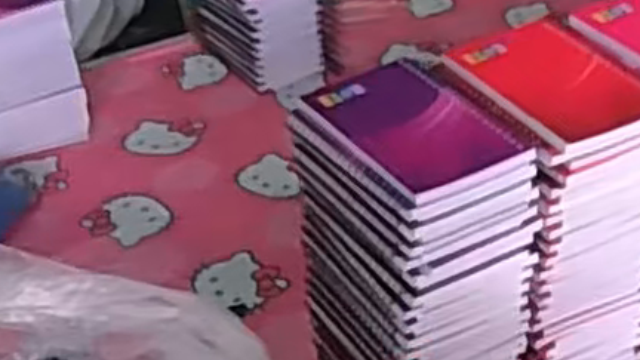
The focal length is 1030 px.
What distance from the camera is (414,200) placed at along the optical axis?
1.806ft

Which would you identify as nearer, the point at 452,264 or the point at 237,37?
the point at 452,264

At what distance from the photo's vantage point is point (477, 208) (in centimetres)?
57.7

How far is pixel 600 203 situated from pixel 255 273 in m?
0.423

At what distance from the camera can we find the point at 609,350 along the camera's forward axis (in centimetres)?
71.3

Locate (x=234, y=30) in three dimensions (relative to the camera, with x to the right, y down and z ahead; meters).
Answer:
(-0.102, -0.180, 1.250)

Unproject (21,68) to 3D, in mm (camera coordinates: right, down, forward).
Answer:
(-331, -123, 1162)

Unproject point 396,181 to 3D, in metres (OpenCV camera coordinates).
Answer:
(0.042, 0.001, 0.561)

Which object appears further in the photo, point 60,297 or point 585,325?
point 60,297

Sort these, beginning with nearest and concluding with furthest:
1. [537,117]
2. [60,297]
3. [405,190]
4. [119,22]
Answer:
[405,190] < [537,117] < [60,297] < [119,22]

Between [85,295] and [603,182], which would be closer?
[603,182]

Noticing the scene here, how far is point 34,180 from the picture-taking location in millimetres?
1116

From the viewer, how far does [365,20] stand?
1381mm

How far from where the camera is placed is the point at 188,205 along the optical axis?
1.087 metres

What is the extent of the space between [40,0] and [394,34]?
448mm

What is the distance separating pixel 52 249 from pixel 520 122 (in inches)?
22.52

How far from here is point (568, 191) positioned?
606mm

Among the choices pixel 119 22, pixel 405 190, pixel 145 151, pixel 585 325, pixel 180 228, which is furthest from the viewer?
pixel 119 22

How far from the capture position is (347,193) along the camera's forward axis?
610 millimetres

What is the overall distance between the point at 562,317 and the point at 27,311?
0.414 m

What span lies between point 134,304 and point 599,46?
0.409m

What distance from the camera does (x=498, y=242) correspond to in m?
0.602

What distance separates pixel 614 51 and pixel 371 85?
15.8 cm
